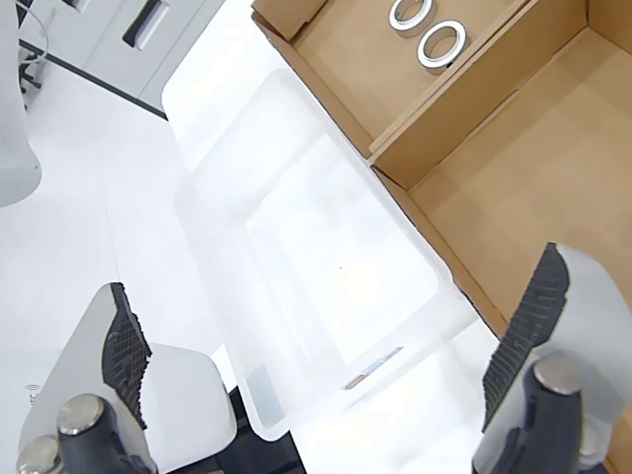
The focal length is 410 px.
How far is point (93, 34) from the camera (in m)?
0.86
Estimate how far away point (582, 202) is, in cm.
30.4
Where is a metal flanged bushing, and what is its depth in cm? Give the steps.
Pixel: (432, 63)
Endpoints: (422, 65), (462, 24)
Size in pixels = √((462 − 422)² + (65 − 24)²) = 57 px
Real size ≈ 5.3 cm
Distance from the camera = focal length × real size / size in pixels = 410 × 5.3 / 57 = 38.1 cm
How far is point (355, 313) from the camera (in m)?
0.41
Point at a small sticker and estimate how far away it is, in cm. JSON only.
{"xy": [393, 352], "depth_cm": 32.1}
